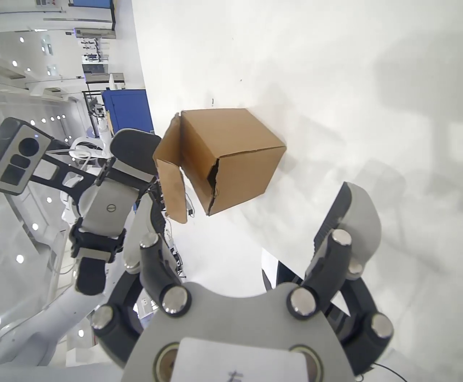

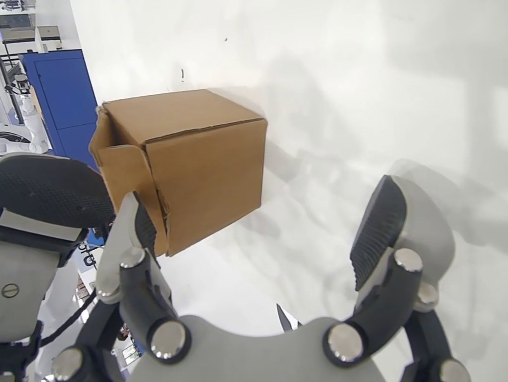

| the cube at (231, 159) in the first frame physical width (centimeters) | 12 |
